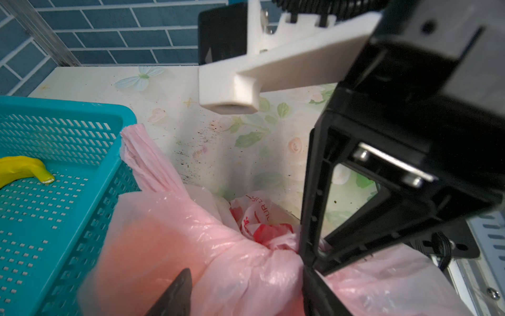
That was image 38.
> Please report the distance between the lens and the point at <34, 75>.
The depth is 447 mm.
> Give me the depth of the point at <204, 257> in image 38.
The depth is 94 mm.
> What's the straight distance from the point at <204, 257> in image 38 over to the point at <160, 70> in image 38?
Around 459 mm.
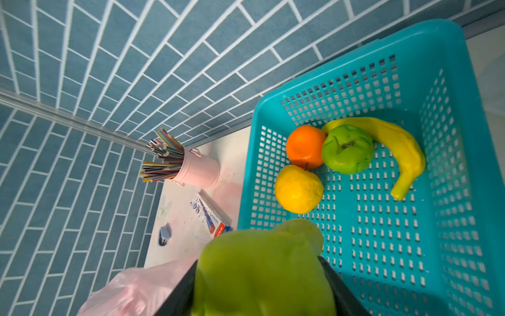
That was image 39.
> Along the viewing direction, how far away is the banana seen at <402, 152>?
About 233 mm.
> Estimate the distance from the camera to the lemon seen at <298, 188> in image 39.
265 mm, roughly.
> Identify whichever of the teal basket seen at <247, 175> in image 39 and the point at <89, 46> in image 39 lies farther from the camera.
The farther one is the point at <89, 46> in image 39.
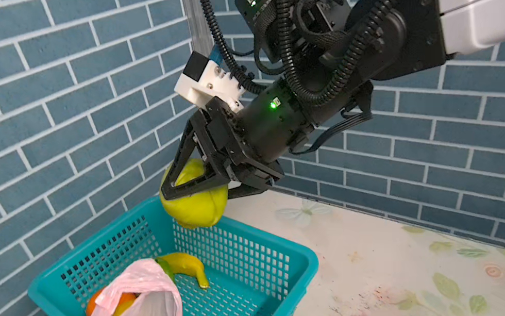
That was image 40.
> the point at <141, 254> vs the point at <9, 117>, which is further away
The point at <141, 254> is further.
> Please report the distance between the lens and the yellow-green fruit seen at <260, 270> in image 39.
Somewhere near 67 mm.
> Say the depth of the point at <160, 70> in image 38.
It's 419 mm away.
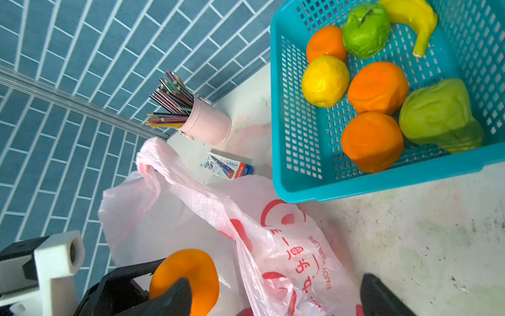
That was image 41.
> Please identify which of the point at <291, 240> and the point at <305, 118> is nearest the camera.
The point at <291, 240> is nearer the lens.
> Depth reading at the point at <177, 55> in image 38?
Depth: 470 mm.
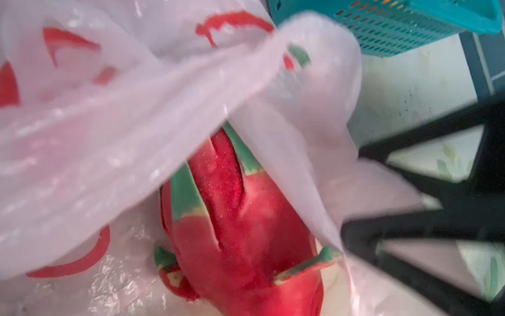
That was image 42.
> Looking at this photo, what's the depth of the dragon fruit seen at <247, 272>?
Roughly 127 mm from the viewpoint.
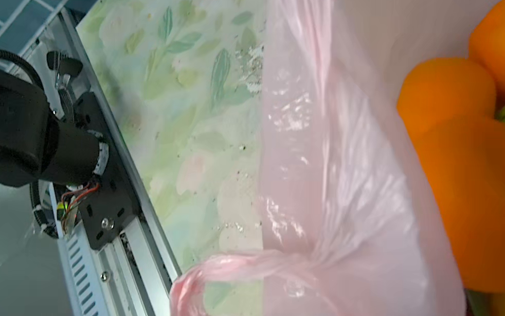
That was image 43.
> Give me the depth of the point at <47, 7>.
Approximately 591 mm.
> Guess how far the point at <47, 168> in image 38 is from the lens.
The point at <47, 168> in image 38 sits about 300 mm away.
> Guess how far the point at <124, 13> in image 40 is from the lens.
Roughly 658 mm from the viewpoint.
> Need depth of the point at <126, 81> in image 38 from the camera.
Somewhere near 409 mm.
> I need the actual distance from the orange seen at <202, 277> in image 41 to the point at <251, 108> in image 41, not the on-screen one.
That's roughly 401 mm.
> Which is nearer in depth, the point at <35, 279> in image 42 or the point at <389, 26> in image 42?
the point at <35, 279> in image 42
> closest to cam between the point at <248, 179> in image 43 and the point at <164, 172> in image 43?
The point at <248, 179> in image 43.
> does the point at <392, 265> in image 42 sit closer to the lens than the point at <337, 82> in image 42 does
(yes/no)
Yes
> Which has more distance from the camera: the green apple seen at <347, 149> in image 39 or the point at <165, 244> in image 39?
That's the point at <165, 244> in image 39.
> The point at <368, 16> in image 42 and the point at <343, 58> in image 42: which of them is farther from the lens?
The point at <368, 16> in image 42 is further away.
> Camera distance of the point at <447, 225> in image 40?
Looks like 669 mm.
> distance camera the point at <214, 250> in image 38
It's 95 mm away.
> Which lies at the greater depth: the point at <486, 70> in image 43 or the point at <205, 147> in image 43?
That would be the point at <205, 147> in image 43.
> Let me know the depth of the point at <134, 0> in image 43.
Maybe 504 mm.
